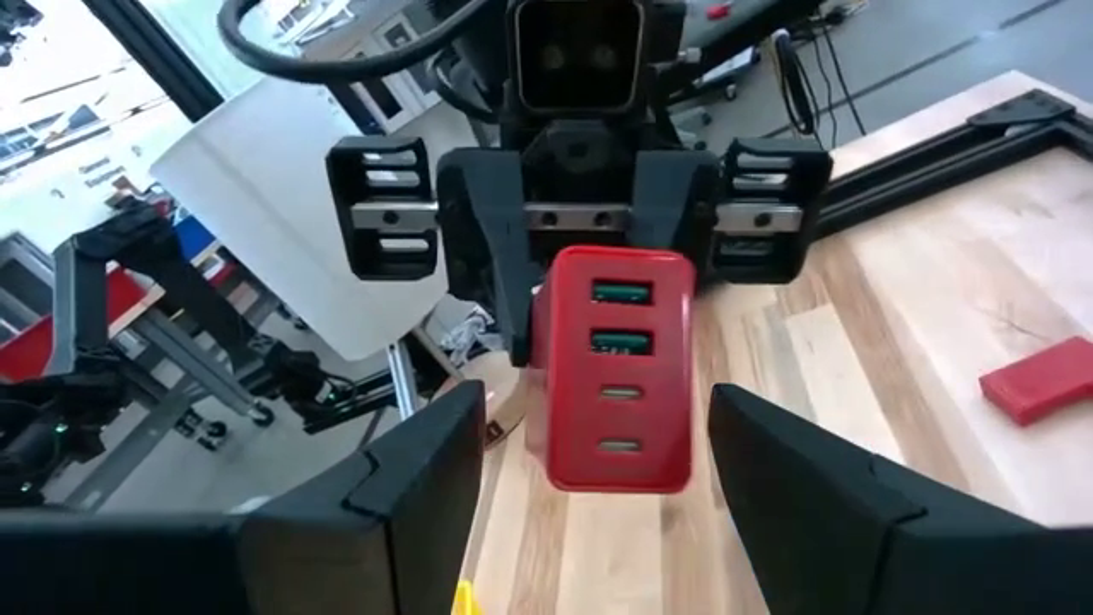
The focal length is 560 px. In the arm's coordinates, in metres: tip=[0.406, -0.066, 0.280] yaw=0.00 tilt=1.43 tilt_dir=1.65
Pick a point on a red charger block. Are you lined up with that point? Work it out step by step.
Red charger block: at (1046, 383)
Going straight down, the gripper lands at: (599, 405)
Gap right in the image ≈ 0.190 m
Gap up in the image ≈ 0.189 m
Image right, in the arm's axes = (cos(yaw), sin(yaw)) = (cos(0.00), sin(0.00)) = (1.000, 0.000)
Image up, in the arm's axes = (-sin(yaw), cos(yaw)) = (0.000, 1.000)
Move = gap right × image right + gap up × image up = 0.190 × (1.000, 0.000) + 0.189 × (0.000, 1.000) = (0.190, 0.189) m
New position = tip + move = (0.406, -0.066) + (0.190, 0.189) = (0.596, 0.123) m
Length of the move = √(0.190² + 0.189²) = 0.268 m
Lined up (within 0.02 m)? 0.268 ≥ 0.02, so no
